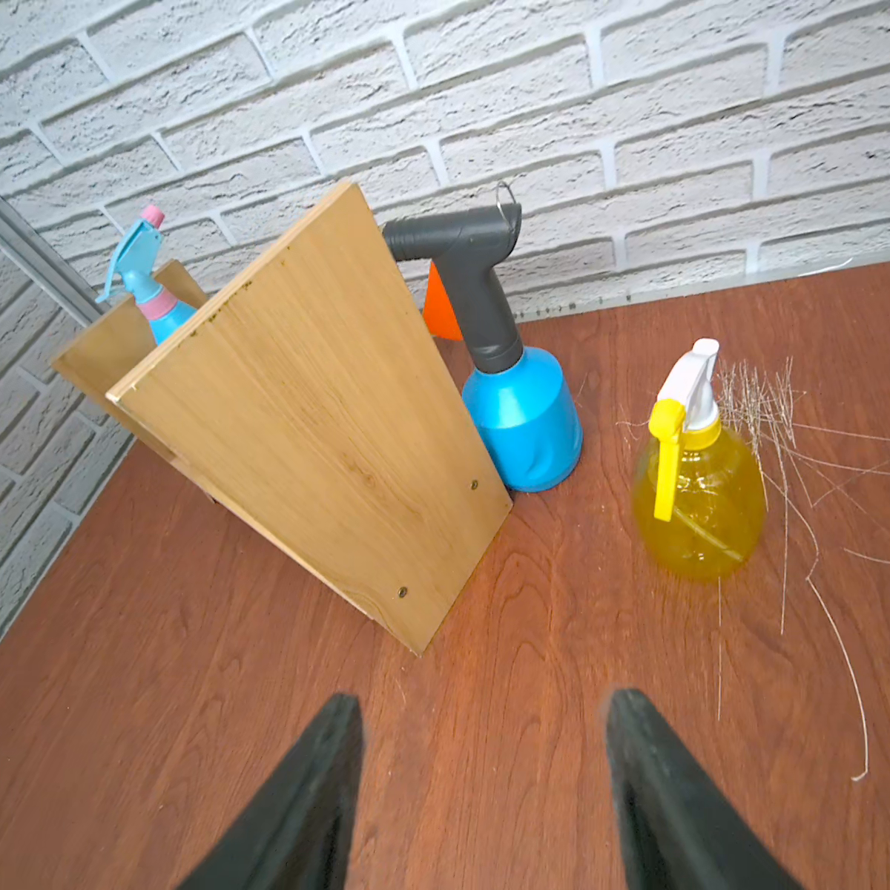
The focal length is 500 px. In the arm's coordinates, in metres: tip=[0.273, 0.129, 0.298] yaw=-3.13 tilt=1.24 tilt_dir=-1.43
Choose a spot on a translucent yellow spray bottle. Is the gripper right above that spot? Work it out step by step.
Translucent yellow spray bottle: pixel (699, 500)
Spot straight below the gripper: (653, 870)
Offset right in the picture ≈ 0.074 m
Offset up in the picture ≈ 0.168 m
Picture right, in the arm's axes = (cos(yaw), sin(yaw)) = (cos(-3.13), sin(-3.13)) = (-1.000, -0.012)
Picture up, in the arm's axes = (-sin(yaw), cos(yaw)) = (0.012, -1.000)
Move = offset right · picture right + offset up · picture up = 0.074 · (-1.000, -0.012) + 0.168 · (0.012, -1.000) = (-0.072, -0.169) m
Target = tip + move = (0.273, 0.129) + (-0.072, -0.169) = (0.201, -0.040) m
Length of the move = √((-0.072)² + (-0.169)²) = 0.184 m
Lined up (within 0.02 m)? 0.184 ≥ 0.02, so no
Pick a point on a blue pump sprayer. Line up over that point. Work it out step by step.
Blue pump sprayer: pixel (522, 417)
Spot straight below the gripper: (653, 870)
Offset right in the picture ≈ -0.038 m
Offset up in the picture ≈ 0.260 m
Picture right, in the arm's axes = (cos(yaw), sin(yaw)) = (cos(-3.13), sin(-3.13)) = (-1.000, -0.012)
Picture up, in the arm's axes = (-sin(yaw), cos(yaw)) = (0.012, -1.000)
Move = offset right · picture right + offset up · picture up = -0.038 · (-1.000, -0.012) + 0.260 · (0.012, -1.000) = (0.041, -0.260) m
Target = tip + move = (0.273, 0.129) + (0.041, -0.260) = (0.314, -0.131) m
Length of the move = √(0.041² + (-0.260)²) = 0.263 m
Lined up already (within 0.02 m)? 0.263 ≥ 0.02, so no
